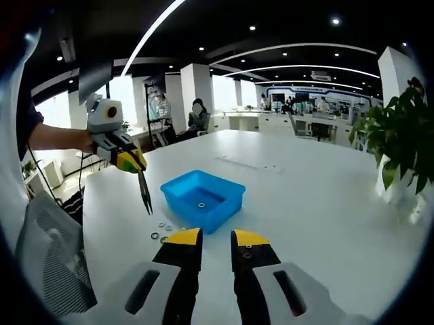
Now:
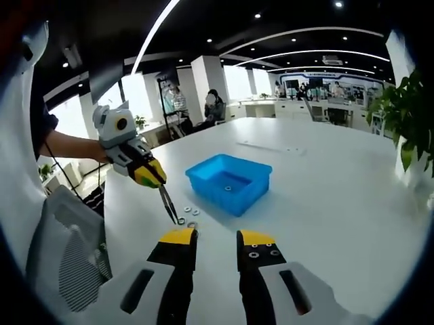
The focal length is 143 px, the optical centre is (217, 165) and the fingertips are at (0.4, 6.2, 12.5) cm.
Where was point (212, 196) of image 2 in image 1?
[185, 213]
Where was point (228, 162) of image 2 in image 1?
[203, 178]
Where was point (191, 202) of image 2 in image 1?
[165, 217]
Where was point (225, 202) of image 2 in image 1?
[197, 219]
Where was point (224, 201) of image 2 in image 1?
[196, 218]
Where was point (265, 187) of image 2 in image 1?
[238, 206]
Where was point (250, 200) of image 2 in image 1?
[222, 218]
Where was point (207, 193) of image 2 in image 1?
[180, 209]
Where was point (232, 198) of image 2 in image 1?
[205, 215]
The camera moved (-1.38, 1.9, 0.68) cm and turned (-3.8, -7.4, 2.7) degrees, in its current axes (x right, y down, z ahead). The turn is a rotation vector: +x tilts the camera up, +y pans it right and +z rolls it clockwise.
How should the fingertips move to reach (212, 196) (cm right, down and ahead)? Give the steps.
Match in image 1: (185, 213)
Lens distortion: small
Without the rotation = (185, 213) rotated by (3.8, 7.4, -2.7) degrees = (206, 203)
Shift in y = 203 - 196 = 7 px, too small to triangulate
Depth: about 28.5 cm
Right of the camera = (x - centre x) * depth / focal length = (212 - 217) * 28.5 / 143 = -1.0 cm
Down from the camera = (y - centre y) * depth / focal length = (196 - 165) * 28.5 / 143 = 6.2 cm
From the fingertips = (right, down, depth) - fingertips = (-1.0, 6.2, 28.5) - (0.4, 6.2, 12.5) = (-1.4, 0.0, 16.0) cm
Between the fingers? no
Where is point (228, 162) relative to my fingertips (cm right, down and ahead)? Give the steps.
Match in image 1: (203, 178)
Lens distortion: small
Without the rotation = (203, 178) rotated by (3.8, 7.4, -2.7) degrees = (222, 169)
Shift in y = 169 - 162 = 7 px, too small to triangulate
Depth: about 38.1 cm
Right of the camera: about 2.8 cm
Down from the camera: about -1.0 cm
From the fingertips = (right, down, depth) - fingertips = (2.8, -1.0, 38.1) - (0.4, 6.2, 12.5) = (2.4, -7.2, 25.6) cm
Between the fingers? no
